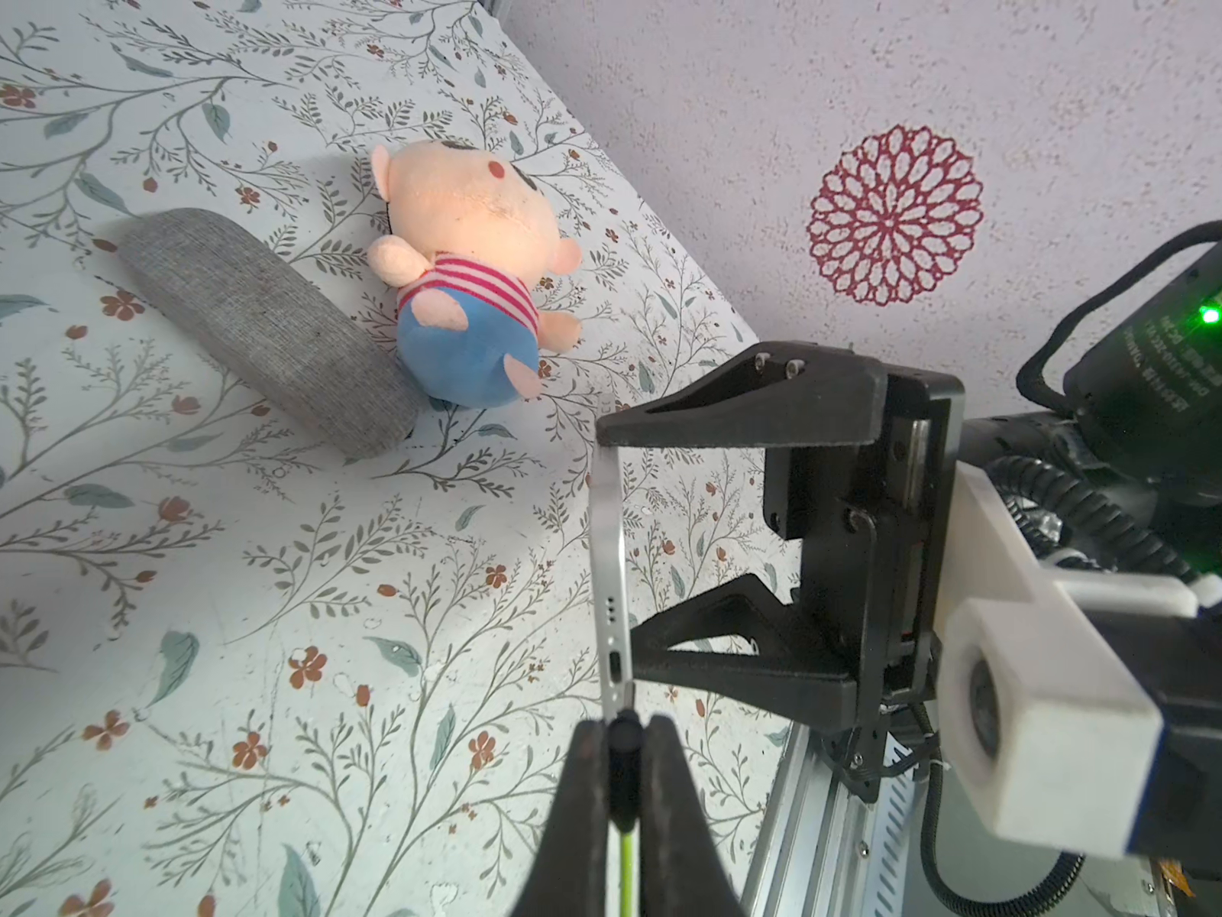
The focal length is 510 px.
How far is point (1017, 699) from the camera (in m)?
0.084
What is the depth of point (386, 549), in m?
0.276
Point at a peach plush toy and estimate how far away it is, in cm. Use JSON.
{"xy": [476, 243], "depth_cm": 32.6}
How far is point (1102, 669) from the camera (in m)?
0.086
